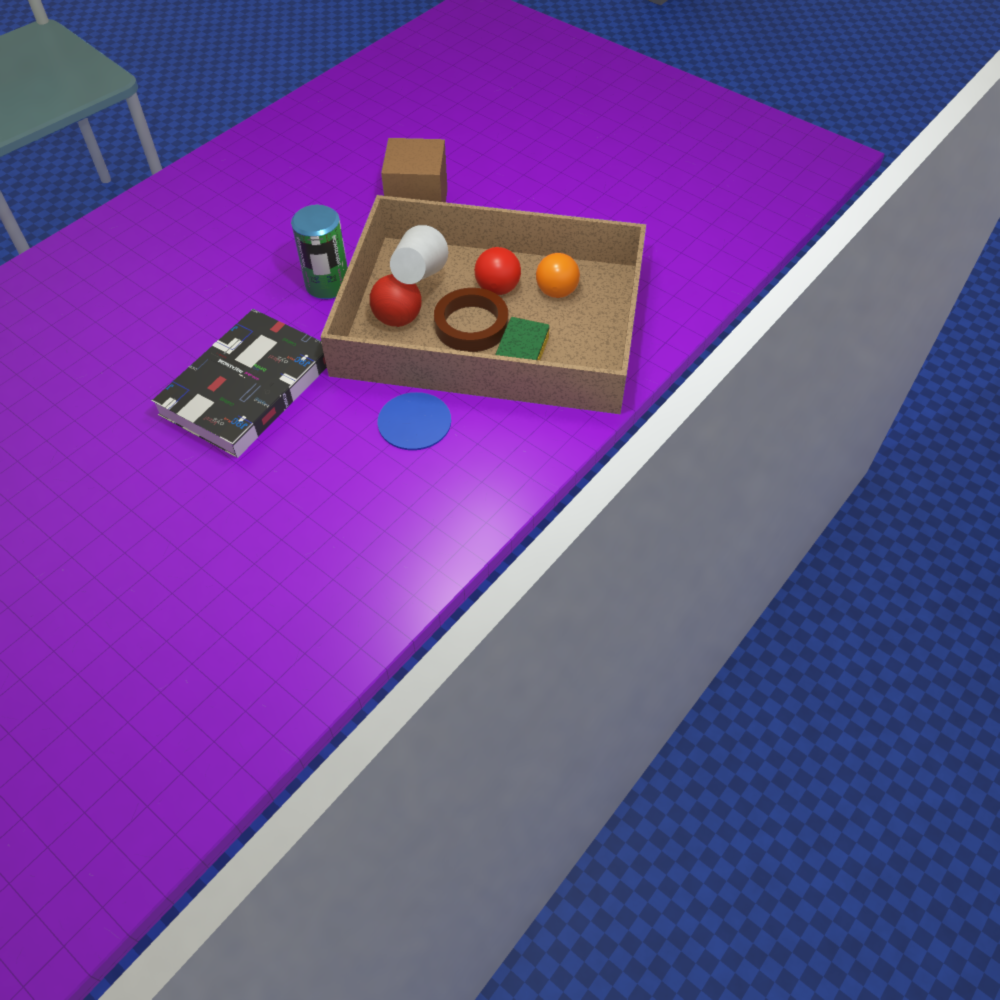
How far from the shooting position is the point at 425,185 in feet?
4.658

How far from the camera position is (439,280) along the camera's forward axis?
4.591 ft

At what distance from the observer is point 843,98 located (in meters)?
2.950

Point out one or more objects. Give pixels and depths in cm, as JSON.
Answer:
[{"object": "box", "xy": [415, 169], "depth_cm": 141.0}]

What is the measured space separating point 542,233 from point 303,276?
356mm

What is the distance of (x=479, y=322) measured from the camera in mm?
1348

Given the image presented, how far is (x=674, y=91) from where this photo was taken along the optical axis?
1.692 m

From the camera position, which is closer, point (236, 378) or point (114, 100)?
point (236, 378)

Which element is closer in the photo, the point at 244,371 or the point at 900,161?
the point at 900,161

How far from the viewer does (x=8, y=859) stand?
0.922 meters

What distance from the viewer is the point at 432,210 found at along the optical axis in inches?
55.07

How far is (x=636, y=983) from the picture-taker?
1507mm

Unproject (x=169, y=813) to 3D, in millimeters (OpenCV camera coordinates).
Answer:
(-332, 315, 947)

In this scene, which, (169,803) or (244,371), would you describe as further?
(244,371)

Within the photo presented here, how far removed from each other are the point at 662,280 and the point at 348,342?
1.598 feet

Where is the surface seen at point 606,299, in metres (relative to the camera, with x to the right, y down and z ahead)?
(0.155, -0.292, 1.375)

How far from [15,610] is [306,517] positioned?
1.127 ft

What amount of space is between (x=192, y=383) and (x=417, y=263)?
13.29 inches
